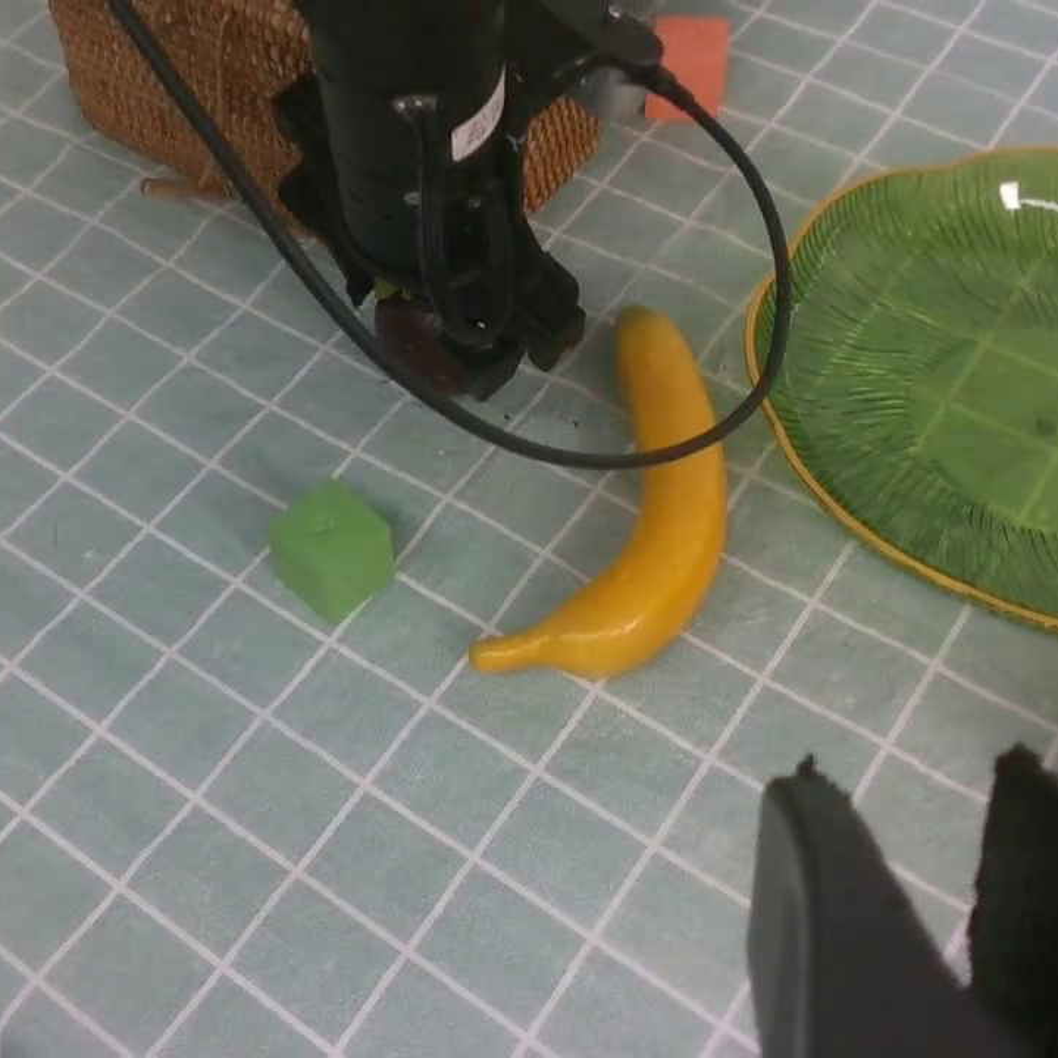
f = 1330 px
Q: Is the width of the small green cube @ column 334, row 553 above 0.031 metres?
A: Yes
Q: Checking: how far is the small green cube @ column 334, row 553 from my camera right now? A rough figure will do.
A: The distance between the lens and the small green cube @ column 334, row 553 is 50 centimetres.
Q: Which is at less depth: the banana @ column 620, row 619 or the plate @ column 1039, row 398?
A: Out of the banana @ column 620, row 619 and the plate @ column 1039, row 398, closest to the camera is the banana.
